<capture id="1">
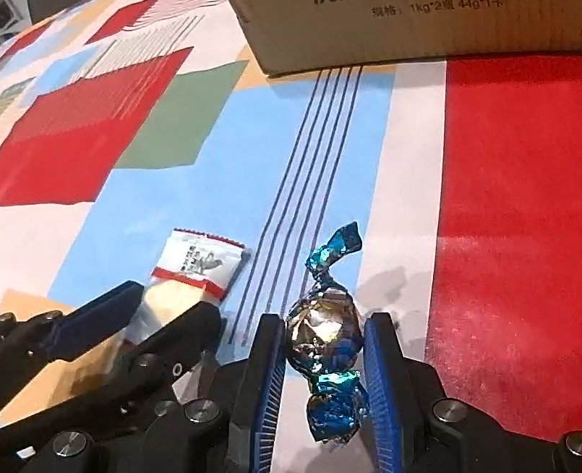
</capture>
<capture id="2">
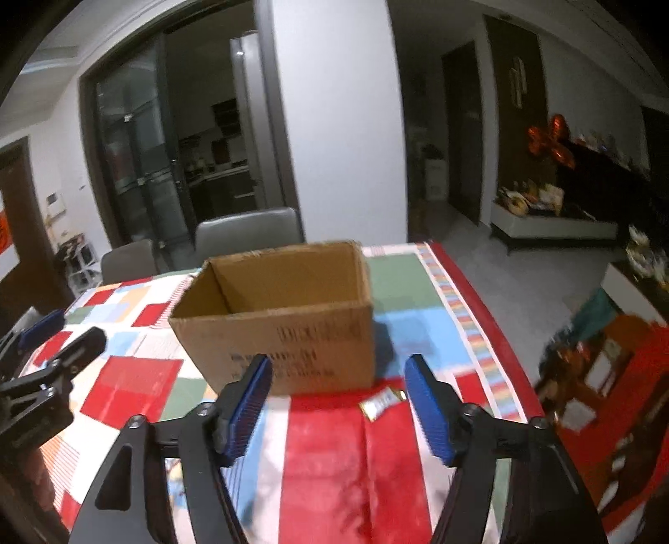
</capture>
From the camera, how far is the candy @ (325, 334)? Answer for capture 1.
116 millimeters
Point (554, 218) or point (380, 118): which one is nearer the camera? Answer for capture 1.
point (554, 218)
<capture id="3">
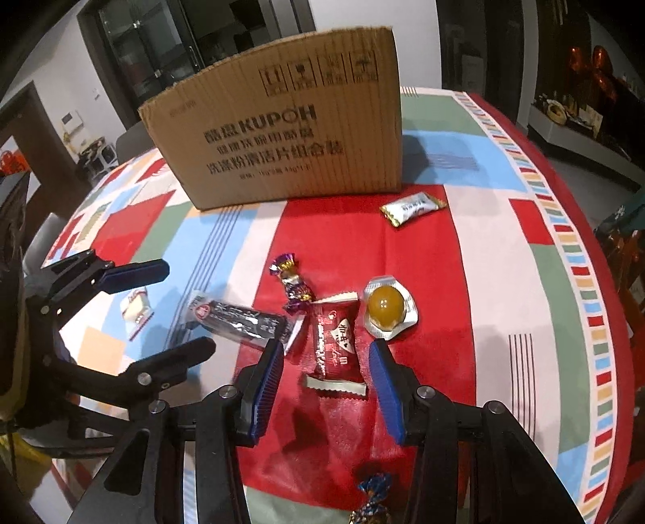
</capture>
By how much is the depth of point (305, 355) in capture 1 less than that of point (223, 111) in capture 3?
39 millimeters
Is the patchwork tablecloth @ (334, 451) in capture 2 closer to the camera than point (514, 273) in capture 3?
no
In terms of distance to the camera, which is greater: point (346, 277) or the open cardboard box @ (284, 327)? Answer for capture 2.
point (346, 277)
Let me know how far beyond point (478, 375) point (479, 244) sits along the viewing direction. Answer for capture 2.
1831 millimeters
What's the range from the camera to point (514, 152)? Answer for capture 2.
1710 millimeters
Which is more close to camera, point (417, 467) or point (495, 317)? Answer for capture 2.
point (417, 467)
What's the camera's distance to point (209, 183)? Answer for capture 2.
3043 millimeters
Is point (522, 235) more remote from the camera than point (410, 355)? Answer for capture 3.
yes
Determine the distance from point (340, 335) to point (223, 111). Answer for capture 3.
191 millimeters
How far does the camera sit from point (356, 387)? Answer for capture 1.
113 millimeters
